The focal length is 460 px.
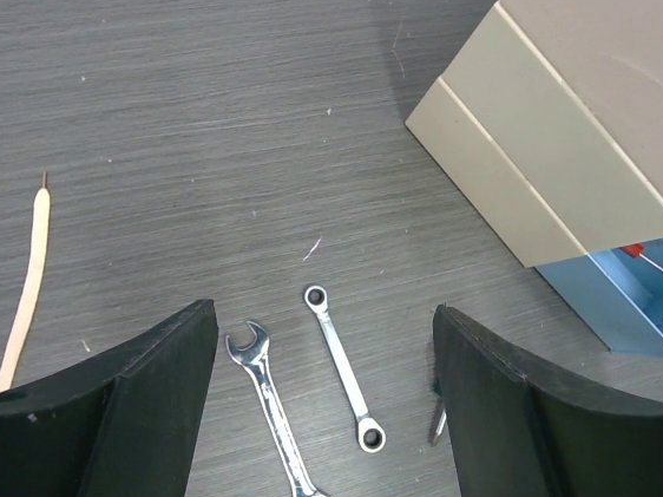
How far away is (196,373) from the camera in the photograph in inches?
4.96

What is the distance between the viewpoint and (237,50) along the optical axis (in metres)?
0.40

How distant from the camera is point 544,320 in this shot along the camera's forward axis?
0.41 metres

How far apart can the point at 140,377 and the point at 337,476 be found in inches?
12.12

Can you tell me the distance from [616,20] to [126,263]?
342 millimetres

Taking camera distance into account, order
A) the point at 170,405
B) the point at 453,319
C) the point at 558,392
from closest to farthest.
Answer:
the point at 558,392
the point at 170,405
the point at 453,319

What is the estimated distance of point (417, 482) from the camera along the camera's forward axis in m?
0.36

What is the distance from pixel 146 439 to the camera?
0.09 m

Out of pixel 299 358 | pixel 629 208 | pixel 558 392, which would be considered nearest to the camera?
pixel 558 392

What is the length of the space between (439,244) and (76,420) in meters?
0.36

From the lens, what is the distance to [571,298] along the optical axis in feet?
1.32

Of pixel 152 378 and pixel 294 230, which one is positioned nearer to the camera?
pixel 152 378

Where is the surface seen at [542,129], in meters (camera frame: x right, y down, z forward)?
(0.133, -0.075, 0.293)

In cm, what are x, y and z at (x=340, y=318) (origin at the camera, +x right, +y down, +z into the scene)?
(0.7, 5.7, 37.6)

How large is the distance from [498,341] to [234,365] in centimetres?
28.0

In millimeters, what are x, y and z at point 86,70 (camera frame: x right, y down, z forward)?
(-198, -144, 374)

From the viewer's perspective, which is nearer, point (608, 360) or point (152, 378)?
point (152, 378)

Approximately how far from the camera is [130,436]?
3.34 inches

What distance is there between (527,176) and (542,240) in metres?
0.06

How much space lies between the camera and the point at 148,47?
1.270 ft

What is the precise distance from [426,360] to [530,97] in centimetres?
21.5

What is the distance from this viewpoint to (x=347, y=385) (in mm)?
362

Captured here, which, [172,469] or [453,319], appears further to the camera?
[453,319]
